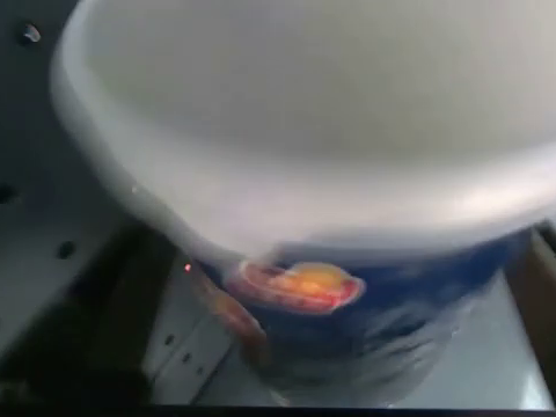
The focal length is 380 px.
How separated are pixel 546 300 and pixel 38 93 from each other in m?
0.13

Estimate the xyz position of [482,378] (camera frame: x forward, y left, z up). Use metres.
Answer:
(0.199, -0.113, -0.094)

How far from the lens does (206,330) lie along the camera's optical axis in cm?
18.9

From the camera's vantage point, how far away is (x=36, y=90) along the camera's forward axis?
0.09 m

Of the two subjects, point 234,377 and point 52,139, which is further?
point 234,377

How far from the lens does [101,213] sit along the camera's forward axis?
111 millimetres

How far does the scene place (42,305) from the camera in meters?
0.11

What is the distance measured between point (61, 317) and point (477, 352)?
213mm

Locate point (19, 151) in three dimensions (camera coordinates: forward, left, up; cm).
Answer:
(8.8, 5.7, 1.3)

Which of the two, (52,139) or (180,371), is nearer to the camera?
(52,139)

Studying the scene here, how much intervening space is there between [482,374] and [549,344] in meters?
0.14

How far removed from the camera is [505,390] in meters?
0.19

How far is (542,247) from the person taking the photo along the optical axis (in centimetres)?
9.0

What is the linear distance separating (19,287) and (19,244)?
12 millimetres

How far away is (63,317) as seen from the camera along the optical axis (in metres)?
0.08

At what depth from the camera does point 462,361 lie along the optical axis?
20.6 centimetres

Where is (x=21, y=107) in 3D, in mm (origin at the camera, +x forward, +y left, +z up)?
(85, 55, 22)

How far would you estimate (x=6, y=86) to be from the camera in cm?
8.2

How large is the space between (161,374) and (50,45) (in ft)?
0.45
